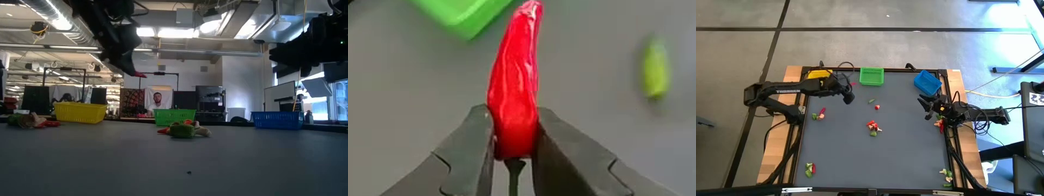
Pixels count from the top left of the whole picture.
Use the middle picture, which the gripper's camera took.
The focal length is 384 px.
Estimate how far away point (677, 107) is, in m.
0.259
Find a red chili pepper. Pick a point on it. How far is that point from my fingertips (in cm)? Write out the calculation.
Where the fingertips would meet: pixel (505, 128), depth ≈ 11.0 cm
Red chili pepper: pixel (513, 82), depth ≈ 10.3 cm
Ahead = object depth - fingertip depth = 10.3 - 11.0 = -0.7 cm
Right of the fingertips ≈ 0.2 cm
Down from the fingertips ≈ -1.4 cm
Distance = √(ahead² + right² + down²) = √((-0.7)² + 0.2² + (-1.4)²) = 1.6 cm
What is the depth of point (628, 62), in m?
0.276
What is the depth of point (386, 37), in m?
0.303
